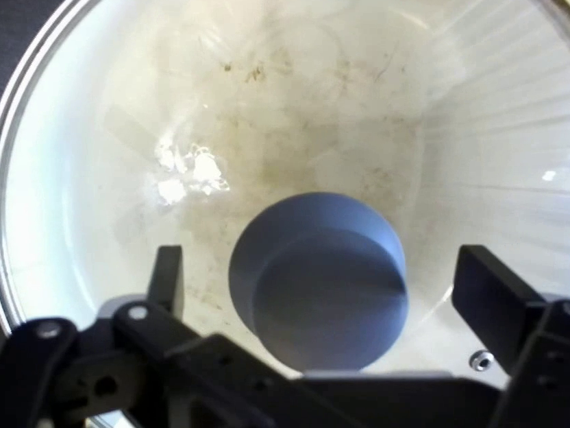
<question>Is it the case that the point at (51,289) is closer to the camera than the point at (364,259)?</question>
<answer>No</answer>
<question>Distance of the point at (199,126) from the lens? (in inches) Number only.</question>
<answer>10.4</answer>
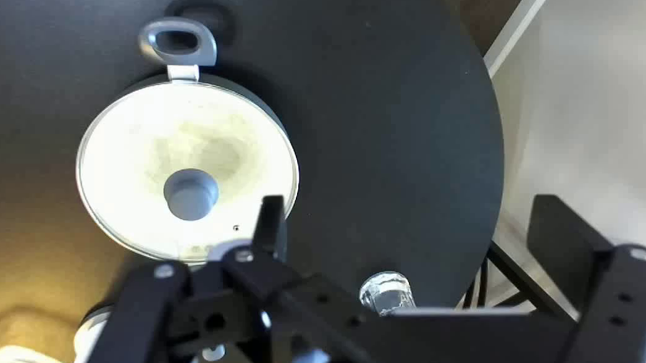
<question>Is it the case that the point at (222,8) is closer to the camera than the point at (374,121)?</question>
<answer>Yes</answer>
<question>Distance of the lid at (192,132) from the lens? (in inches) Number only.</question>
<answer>24.3</answer>
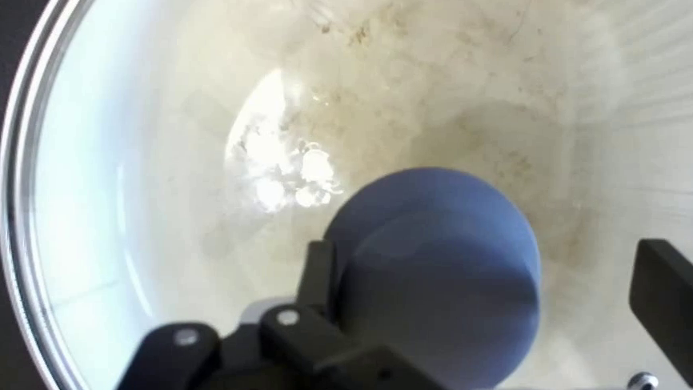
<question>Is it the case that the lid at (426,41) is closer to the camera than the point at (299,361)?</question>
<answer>No</answer>
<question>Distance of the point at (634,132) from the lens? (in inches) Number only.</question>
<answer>9.4</answer>
